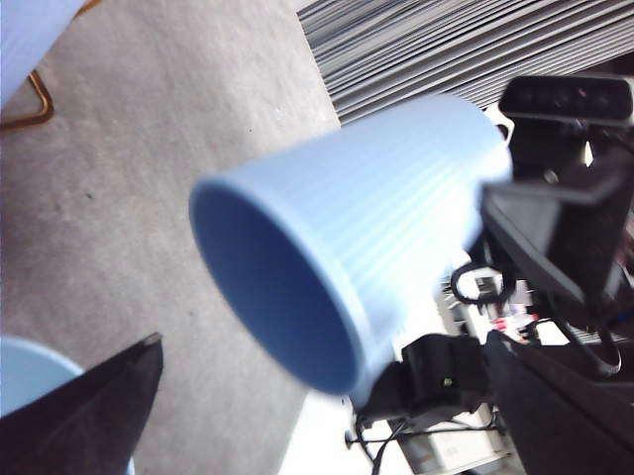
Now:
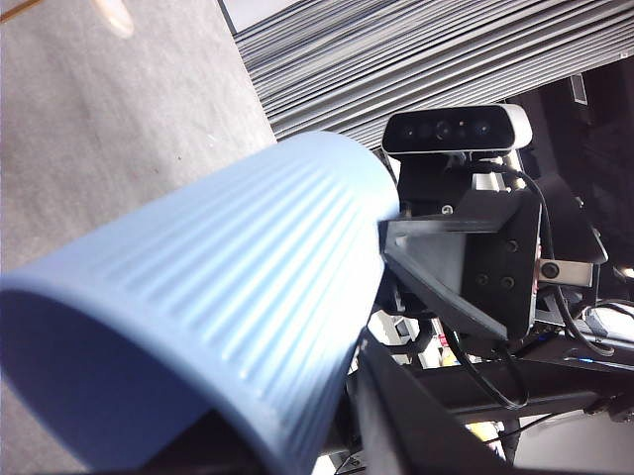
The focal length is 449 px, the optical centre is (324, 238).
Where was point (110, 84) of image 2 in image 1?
[190, 58]
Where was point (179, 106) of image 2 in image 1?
[249, 80]
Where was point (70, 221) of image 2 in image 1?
[160, 183]
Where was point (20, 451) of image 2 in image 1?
hidden
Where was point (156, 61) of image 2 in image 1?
[228, 37]
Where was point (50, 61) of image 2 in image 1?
[139, 36]
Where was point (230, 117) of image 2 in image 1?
[294, 92]
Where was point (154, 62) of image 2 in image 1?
[226, 38]
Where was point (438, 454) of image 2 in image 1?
on the gripper
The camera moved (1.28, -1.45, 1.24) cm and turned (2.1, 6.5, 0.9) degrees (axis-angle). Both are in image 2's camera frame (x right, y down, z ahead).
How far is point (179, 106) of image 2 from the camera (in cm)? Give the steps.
Same point in image 1: (249, 80)
Lens distortion: small
With the camera's turn undone = (249, 80) rotated by (-2.1, -6.5, -0.9) degrees = (194, 96)
Parallax in x = 194 − 179 = 15 px
Pixels from centre = 194 − 324 = -130 px
Depth = (focal length × move right − pixels from centre × move ahead) / parallax = (449 × 1.28 − (-130) × 1.24) / 15 = (574.72 − (-161.2)) / 15 = 735.92 / 15 = 49.1 cm
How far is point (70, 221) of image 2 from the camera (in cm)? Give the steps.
Same point in image 1: (160, 183)
Lens distortion: small
With the camera's turn undone = (160, 183) rotated by (-2.1, -6.5, -0.9) degrees = (99, 200)
Parallax in x = 99 − 70 = 29 px
Pixels from centre = 99 − 324 = -225 px
Depth = (focal length × move right − pixels from centre × move ahead) / parallax = (449 × 1.28 − (-225) × 1.24) / 29 = (574.72 − (-279)) / 29 = 853.72 / 29 = 29.4 cm
